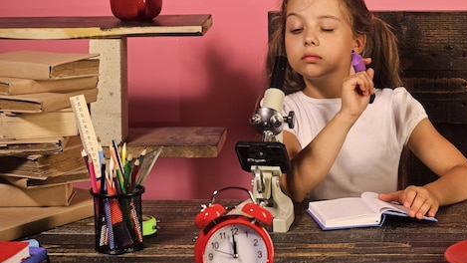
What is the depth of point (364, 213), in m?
2.615
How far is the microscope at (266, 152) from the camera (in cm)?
257.1
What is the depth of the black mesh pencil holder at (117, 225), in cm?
246.7
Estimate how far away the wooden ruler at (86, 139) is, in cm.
253.6
